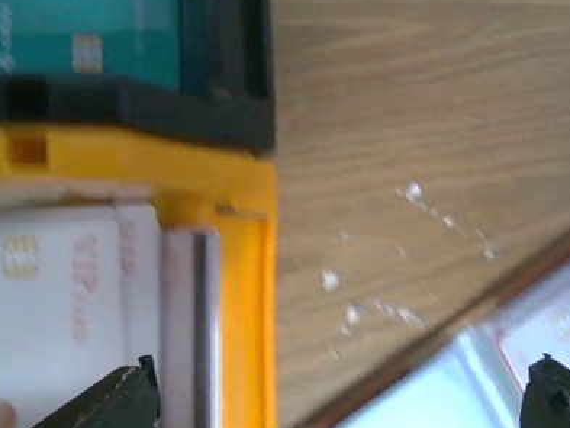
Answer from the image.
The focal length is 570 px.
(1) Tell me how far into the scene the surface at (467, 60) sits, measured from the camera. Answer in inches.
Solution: 8.5 inches
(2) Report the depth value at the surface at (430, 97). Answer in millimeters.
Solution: 212 millimeters
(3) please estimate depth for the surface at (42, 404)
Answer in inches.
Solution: 6.9 inches
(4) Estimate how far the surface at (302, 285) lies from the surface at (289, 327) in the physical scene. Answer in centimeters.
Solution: 1.5 centimeters
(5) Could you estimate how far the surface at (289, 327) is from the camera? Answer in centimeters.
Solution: 19.9 centimeters
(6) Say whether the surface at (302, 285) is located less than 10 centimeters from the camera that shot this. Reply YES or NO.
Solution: NO
